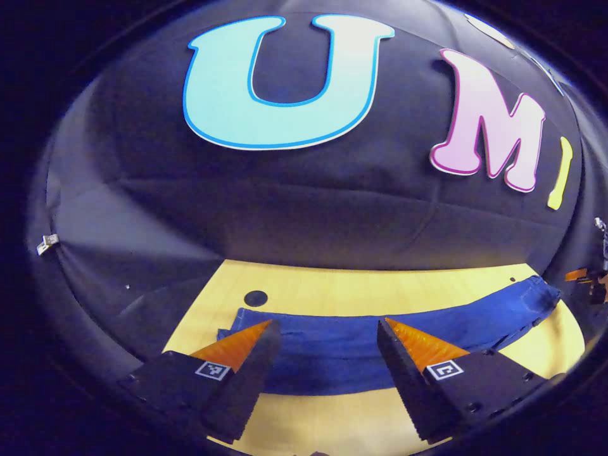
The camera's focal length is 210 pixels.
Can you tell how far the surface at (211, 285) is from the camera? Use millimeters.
427

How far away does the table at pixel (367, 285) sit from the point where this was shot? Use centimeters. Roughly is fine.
44

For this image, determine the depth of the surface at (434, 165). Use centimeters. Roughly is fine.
25

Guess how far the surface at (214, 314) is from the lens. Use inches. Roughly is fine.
14

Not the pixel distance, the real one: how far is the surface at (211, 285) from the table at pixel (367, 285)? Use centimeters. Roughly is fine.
37

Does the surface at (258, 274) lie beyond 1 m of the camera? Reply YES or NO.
NO

